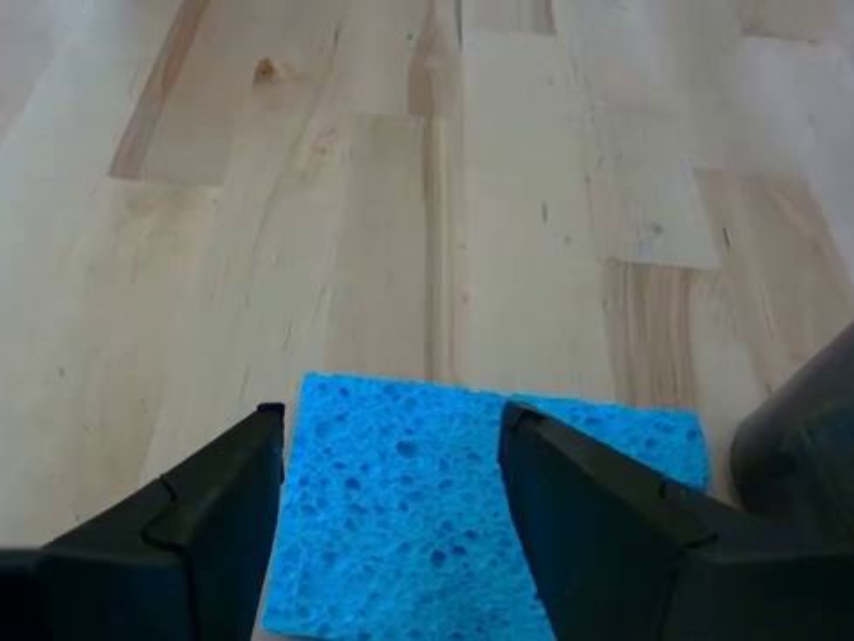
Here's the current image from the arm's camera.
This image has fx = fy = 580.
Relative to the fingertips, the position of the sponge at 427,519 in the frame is lower.
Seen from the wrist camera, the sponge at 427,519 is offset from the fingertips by 1 cm right.
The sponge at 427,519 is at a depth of 14 cm.
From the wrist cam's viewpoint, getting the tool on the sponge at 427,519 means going down.
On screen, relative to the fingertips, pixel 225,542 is lower.
